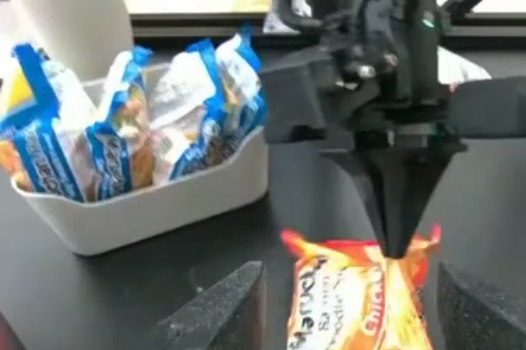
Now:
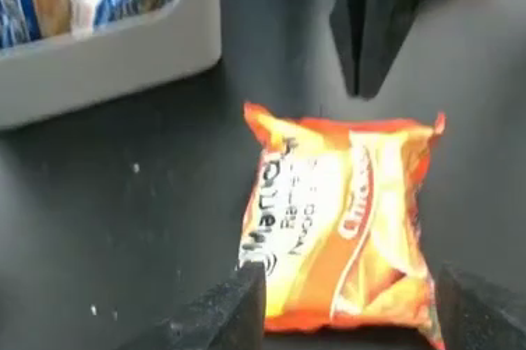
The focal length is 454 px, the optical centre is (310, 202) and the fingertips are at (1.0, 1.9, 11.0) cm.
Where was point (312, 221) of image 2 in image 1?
[342, 323]
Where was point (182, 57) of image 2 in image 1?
[235, 194]
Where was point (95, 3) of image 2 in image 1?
[174, 160]
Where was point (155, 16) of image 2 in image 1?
[218, 167]
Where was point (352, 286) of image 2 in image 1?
out of view
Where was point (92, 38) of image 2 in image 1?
[168, 185]
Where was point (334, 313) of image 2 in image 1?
out of view
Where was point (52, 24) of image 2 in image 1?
[140, 177]
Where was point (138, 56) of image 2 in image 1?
[202, 196]
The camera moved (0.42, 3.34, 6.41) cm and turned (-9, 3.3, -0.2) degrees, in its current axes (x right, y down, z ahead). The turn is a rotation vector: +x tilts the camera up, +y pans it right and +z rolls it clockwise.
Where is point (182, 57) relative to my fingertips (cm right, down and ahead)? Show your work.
Same point in image 1: (235, 194)
Lens distortion: small
With the camera's turn undone = (235, 194) rotated by (9, -3.3, 0.2) degrees = (207, 121)
Parallax in y = 121 − 57 = 64 px
Pixels from centre = 121 − 202 = -81 px
Depth = (focal length × move down − pixels from centre × move ahead) ÷ parallax = (454 × 3.34 − (-81) × 6.41) ÷ 64 = (1516.36 − (-519.21)) ÷ 64 = 2035.57 ÷ 64 = 31.8 cm
Right of the camera = (x − centre x) × depth ÷ focal length = (182 − 310) × 31.8 ÷ 454 = -9.0 cm
Down from the camera = (y − centre y) × depth ÷ focal length = (57 − 202) × 31.8 ÷ 454 = -10.2 cm
Offset = (right, down, depth) − fingertips = (-9.0, -10.2, 31.8) − (1.0, 1.9, 11.0) = (-10.0, -12.1, 20.8) cm
Would the fingertips close on that exact spot? no
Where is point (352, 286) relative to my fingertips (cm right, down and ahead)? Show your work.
Same point in image 1: out of view, so can't triangulate
Estimated depth ≈ 20.2 cm
Right of the camera = (x − centre x) × depth ÷ focal length = (352 − 310) × 20.2 ÷ 454 = 1.9 cm
Down from the camera = (y − centre y) × depth ÷ focal length = (286 − 202) × 20.2 ÷ 454 = 3.7 cm
Offset = (right, down, depth) − fingertips = (1.9, 3.7, 20.2) − (1.0, 1.9, 11.0) = (0.9, 1.8, 9.2) cm
Would the fingertips close on that exact spot? no
